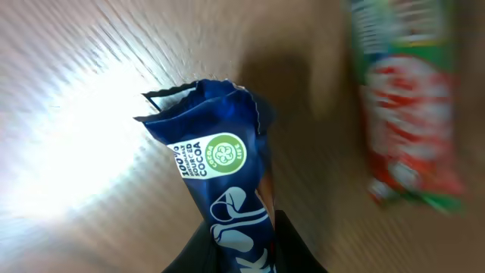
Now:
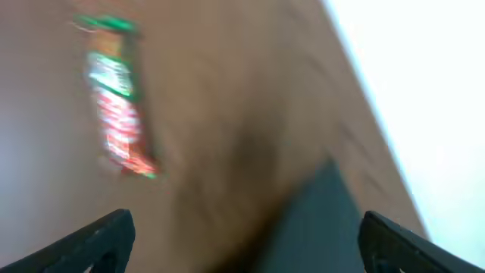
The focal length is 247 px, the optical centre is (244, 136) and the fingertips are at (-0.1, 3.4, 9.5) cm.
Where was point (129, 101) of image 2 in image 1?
[431, 68]
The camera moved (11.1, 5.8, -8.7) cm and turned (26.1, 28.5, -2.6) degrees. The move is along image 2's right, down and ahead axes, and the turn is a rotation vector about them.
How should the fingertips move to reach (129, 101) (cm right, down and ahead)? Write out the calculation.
Match in image 1: (431, 68)
Lens distortion: small
Corrected for the turn = (431, 68) rotated by (-26.1, -28.5, 2.6) degrees = (279, 191)
Disparity in x = 279 - 129 = 150 px
Pixels from centre = 279 - 244 = 35 px
Depth = (focal length * move right - pixels from centre * move ahead) / disparity = (247 * 11.1 - 35 * (-8.7)) / 150 = (2741.7 - (-304.5)) / 150 = 3046.2 / 150 = 20.3 cm
Right of the camera ≈ -9.6 cm
Down from the camera ≈ -2.9 cm
From the fingertips = (right, down, depth) - fingertips = (-9.6, -2.9, 20.3) - (-0.1, 3.4, 9.5) = (-9.5, -6.3, 10.8) cm
If I closed now, would that point be between the fingertips? no
